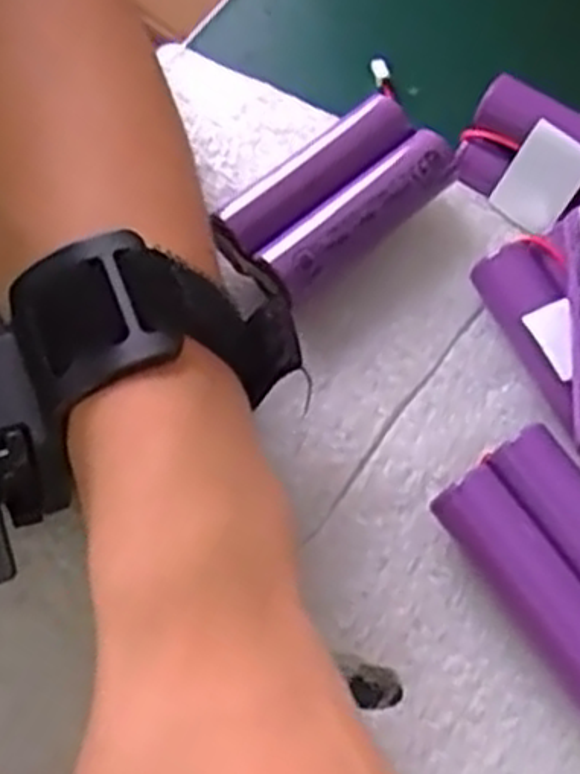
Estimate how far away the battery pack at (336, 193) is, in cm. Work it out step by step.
Opposite edges: (242, 250), (396, 97)
Real size ≈ 6.2 cm
Size in pixels = √((396 - 242)² + (250 - 97)²) = 217 px
Focal length ≈ 1020 px
Depth = focal length · real size / size in pixels = 1020 · 6.2 / 217 = 29.1 cm
